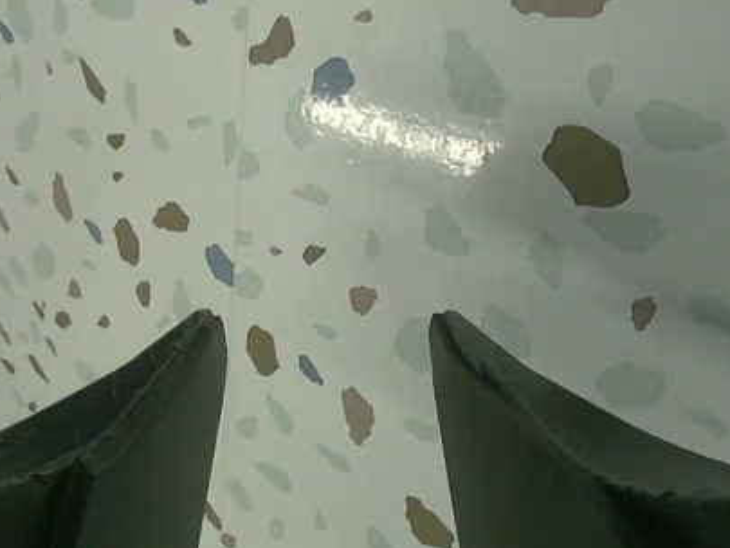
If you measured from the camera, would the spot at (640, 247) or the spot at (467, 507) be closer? spot at (467, 507)
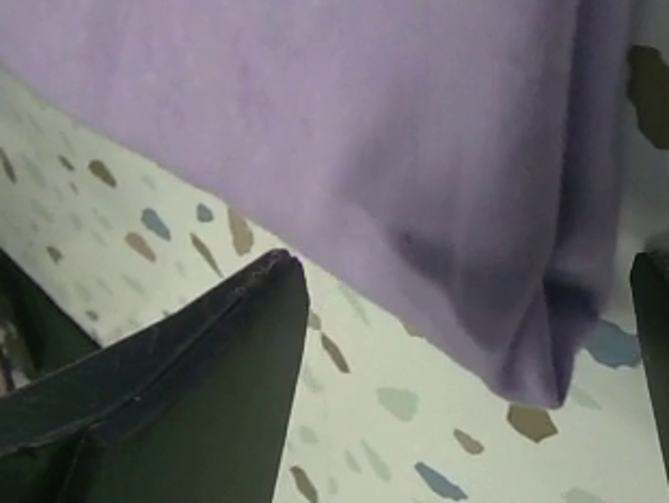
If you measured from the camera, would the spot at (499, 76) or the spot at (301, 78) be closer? spot at (499, 76)
